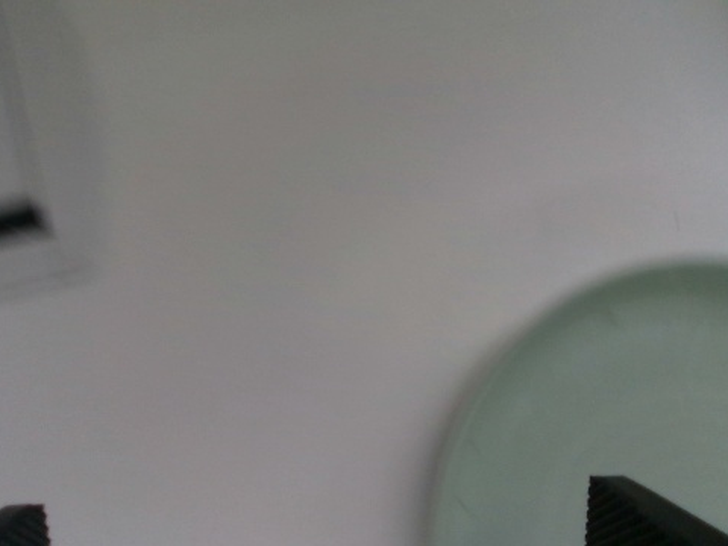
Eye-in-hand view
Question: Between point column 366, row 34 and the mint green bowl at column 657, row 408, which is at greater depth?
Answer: Point column 366, row 34 is deeper.

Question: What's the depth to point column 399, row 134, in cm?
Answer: That's 25.9 centimetres.

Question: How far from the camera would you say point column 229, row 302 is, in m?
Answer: 0.243 metres, roughly.

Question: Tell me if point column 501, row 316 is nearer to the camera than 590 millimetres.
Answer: yep

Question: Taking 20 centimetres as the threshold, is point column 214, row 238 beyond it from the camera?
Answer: yep

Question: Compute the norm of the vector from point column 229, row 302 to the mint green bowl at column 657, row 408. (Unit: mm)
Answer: Roughly 151 millimetres.

